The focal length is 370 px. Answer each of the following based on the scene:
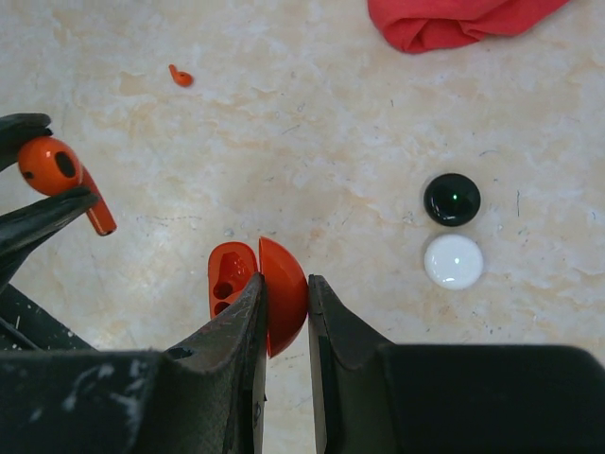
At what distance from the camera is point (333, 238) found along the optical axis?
350mm

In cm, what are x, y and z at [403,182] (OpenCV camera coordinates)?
(9.6, -4.6, 35.3)

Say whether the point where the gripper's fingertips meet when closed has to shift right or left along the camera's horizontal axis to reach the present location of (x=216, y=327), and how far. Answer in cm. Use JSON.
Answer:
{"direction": "left", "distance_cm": 1.7}

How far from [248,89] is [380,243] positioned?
0.209 m

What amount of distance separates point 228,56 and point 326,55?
0.105 metres

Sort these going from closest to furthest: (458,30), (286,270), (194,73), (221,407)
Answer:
(221,407) < (286,270) < (458,30) < (194,73)

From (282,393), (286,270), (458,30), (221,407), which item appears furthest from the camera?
(458,30)

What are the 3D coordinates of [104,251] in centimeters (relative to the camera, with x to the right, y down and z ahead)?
(-20.0, 2.1, 37.1)

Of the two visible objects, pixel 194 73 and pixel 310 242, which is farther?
pixel 194 73

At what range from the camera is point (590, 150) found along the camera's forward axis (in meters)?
0.342

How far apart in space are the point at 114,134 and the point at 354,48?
0.267 m

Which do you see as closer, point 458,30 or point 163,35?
point 458,30

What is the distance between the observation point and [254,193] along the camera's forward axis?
0.365 meters

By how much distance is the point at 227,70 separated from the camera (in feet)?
1.284

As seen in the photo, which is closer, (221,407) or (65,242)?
(221,407)

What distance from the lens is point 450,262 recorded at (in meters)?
0.320

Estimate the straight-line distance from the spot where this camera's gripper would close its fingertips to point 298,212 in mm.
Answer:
212

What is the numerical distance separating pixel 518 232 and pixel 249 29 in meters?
0.341

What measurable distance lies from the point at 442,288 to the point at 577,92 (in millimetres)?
231

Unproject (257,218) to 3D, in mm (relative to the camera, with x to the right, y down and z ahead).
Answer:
(-43, -11, 361)

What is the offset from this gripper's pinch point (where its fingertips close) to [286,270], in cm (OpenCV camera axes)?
(-0.2, -0.5, -1.2)

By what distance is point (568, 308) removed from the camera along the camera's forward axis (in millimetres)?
321

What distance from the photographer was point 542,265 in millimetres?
329

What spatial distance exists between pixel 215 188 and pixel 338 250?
13.7cm

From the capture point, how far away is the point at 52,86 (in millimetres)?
409

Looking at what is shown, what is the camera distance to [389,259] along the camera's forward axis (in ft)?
1.123

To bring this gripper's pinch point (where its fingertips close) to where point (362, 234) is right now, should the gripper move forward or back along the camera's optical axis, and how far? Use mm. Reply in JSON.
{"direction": "forward", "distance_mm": 200}
